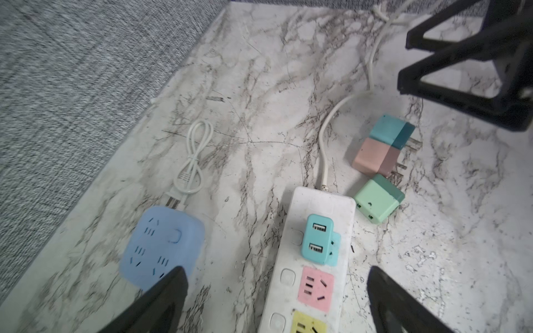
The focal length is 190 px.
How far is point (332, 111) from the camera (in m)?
0.292
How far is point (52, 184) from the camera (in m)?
0.336
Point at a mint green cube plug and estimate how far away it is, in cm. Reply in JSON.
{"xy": [375, 201], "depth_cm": 21.9}
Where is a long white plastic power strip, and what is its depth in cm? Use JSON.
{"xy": [320, 201], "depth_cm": 22.5}
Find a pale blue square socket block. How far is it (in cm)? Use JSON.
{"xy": [161, 244], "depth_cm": 24.1}
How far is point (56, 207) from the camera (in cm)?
33.2
